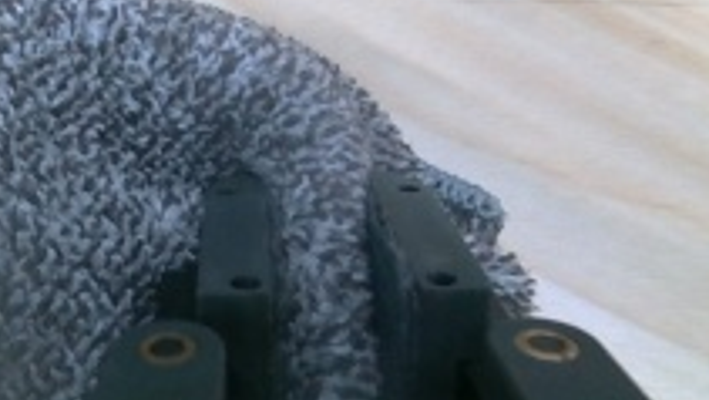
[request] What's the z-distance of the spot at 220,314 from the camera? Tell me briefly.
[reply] Its depth is about 6.5cm.
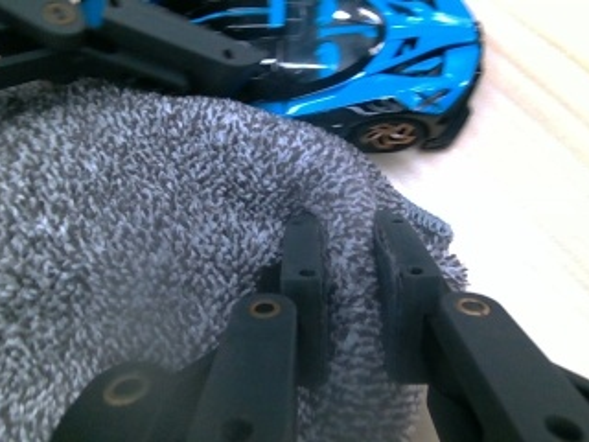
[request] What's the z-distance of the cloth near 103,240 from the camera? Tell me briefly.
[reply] Its depth is about 7.9cm.
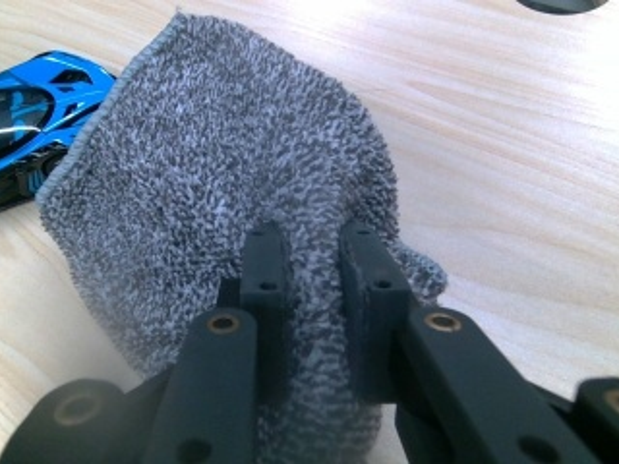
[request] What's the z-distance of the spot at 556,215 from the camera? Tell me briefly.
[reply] Its depth is about 16.9cm.
